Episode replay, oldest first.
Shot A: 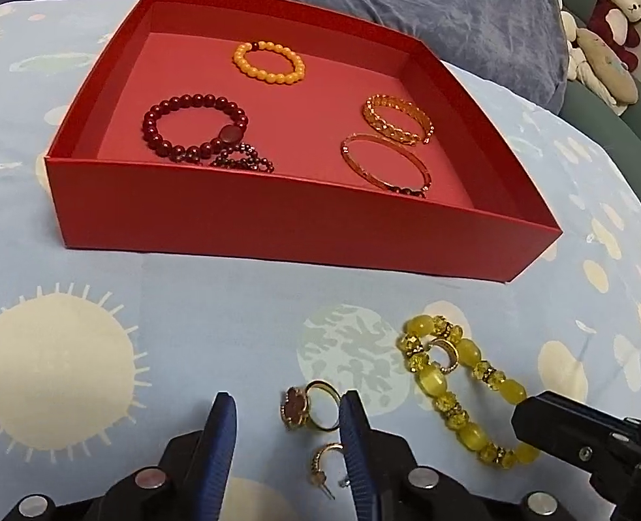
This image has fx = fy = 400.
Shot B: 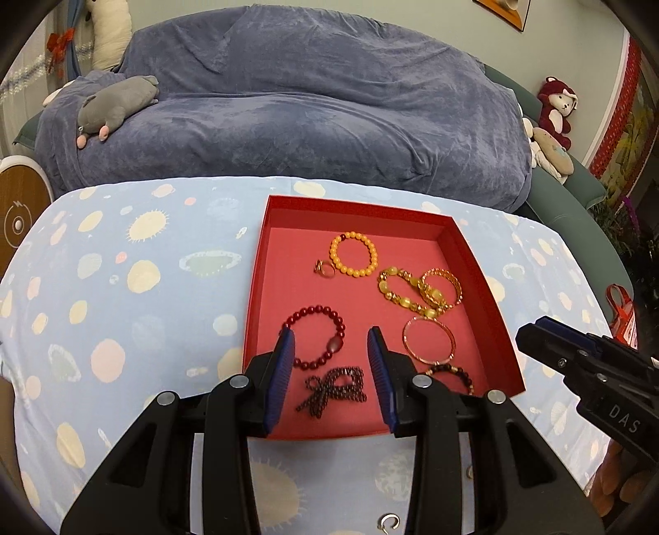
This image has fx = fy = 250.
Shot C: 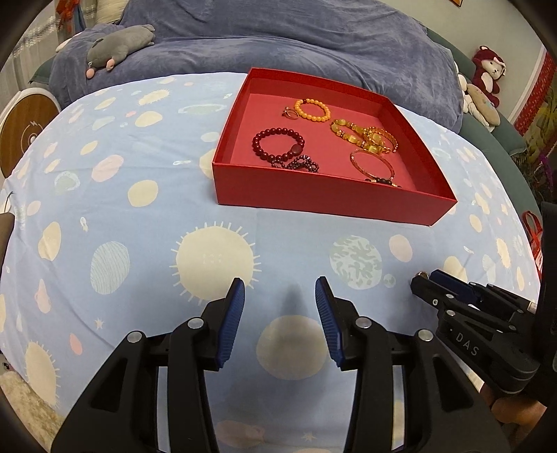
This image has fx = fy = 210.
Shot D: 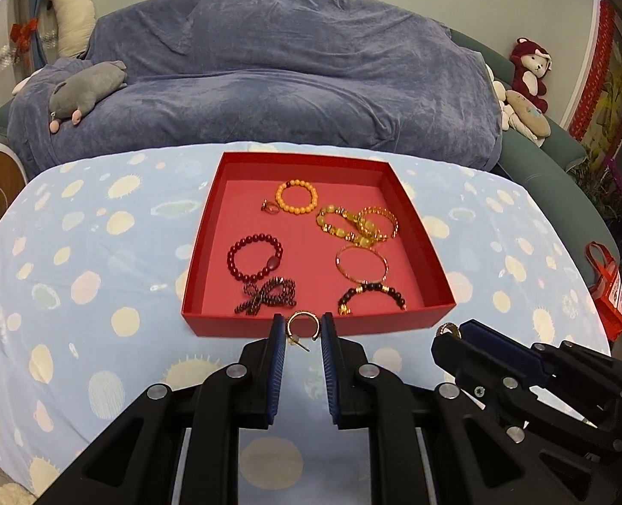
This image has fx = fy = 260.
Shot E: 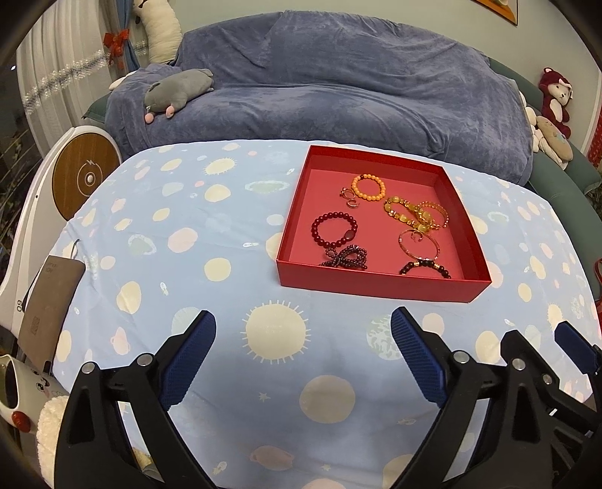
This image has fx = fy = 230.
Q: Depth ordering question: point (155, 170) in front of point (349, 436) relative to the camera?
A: no
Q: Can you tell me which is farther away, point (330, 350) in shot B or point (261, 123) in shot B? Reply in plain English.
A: Point (261, 123) in shot B.
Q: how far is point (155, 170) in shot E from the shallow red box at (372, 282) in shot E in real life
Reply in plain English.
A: Around 49.6 cm.
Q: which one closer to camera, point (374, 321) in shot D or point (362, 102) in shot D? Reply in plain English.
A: Point (374, 321) in shot D is closer.
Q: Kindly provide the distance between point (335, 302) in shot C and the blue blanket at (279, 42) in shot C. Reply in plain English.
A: About 110.1 cm apart.
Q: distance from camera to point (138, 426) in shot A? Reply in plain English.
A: Depth: 11.6 cm.
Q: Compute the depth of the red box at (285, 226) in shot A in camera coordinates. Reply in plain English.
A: About 15.8 cm.
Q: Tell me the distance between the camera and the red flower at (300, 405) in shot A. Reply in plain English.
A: About 14.1 cm from the camera.
